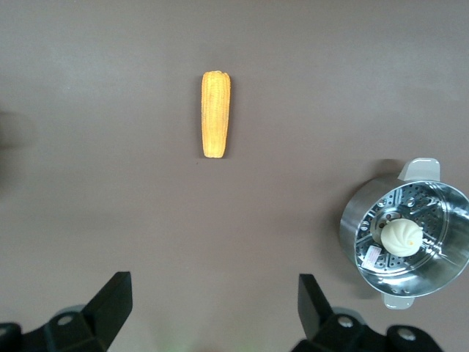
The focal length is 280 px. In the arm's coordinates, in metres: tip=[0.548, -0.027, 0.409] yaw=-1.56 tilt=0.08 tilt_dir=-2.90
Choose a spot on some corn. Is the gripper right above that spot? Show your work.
Corn: at (215, 81)
Where the gripper would land: (224, 167)
Gap right in the picture ≈ -0.013 m
Gap up in the picture ≈ 0.159 m
Picture right, in the arm's axes = (cos(yaw), sin(yaw)) = (cos(-1.56), sin(-1.56)) = (0.011, -1.000)
Picture up, in the arm's axes = (-sin(yaw), cos(yaw)) = (1.000, 0.011)
Move = gap right × picture right + gap up × picture up = -0.013 × (0.011, -1.000) + 0.159 × (1.000, 0.011) = (0.159, 0.015) m
Goal = tip + move = (0.548, -0.027) + (0.159, 0.015) = (0.707, -0.012) m
Length of the move = √(0.159² + 0.015²) = 0.160 m
Lined up (within 0.02 m)? 0.160 ≥ 0.02, so no
